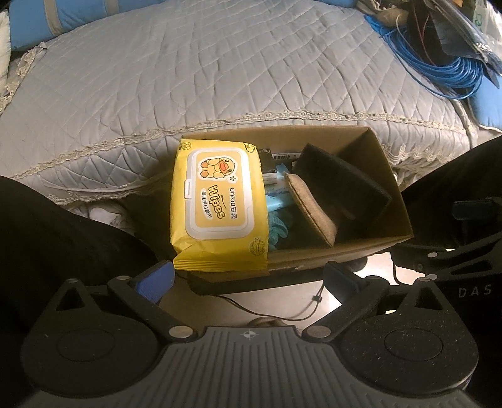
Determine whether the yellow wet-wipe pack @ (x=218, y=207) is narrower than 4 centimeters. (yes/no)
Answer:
No.
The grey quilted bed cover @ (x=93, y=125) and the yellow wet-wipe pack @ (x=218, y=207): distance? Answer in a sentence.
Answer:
distance from the grey quilted bed cover @ (x=93, y=125) to the yellow wet-wipe pack @ (x=218, y=207) is roughly 0.264 meters
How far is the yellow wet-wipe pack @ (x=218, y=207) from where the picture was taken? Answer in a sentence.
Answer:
The yellow wet-wipe pack @ (x=218, y=207) appears at a camera distance of 0.209 meters.
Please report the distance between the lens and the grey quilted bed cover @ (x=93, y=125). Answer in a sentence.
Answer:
The distance from the camera to the grey quilted bed cover @ (x=93, y=125) is 0.287 meters.
